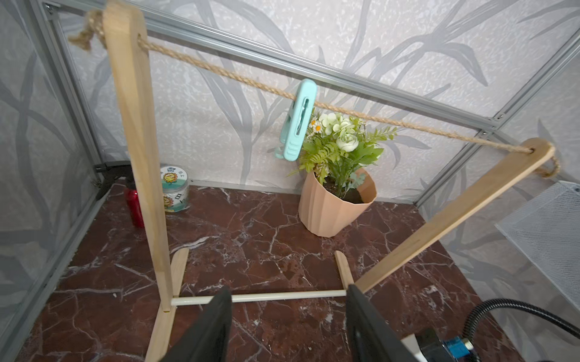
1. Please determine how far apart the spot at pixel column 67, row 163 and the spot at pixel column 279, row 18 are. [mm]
562
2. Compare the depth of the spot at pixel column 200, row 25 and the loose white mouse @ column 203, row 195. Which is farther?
No loose white mouse in this image.
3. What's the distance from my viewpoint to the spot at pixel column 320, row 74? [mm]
485
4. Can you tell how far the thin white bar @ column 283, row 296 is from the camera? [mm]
460
